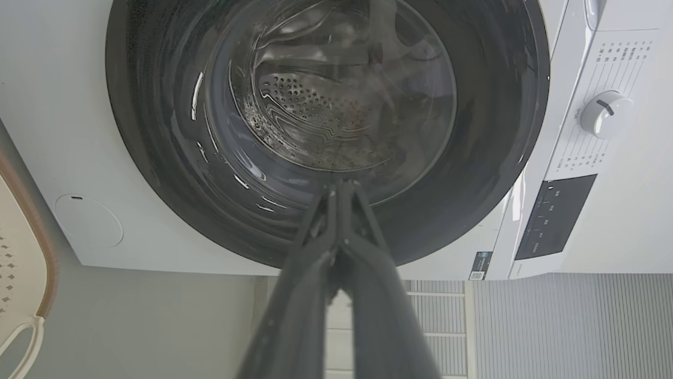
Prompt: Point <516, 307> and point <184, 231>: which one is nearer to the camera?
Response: point <184, 231>

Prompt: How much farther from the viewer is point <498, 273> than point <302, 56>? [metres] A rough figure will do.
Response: 0.15

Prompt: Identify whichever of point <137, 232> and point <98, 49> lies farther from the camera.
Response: point <137, 232>

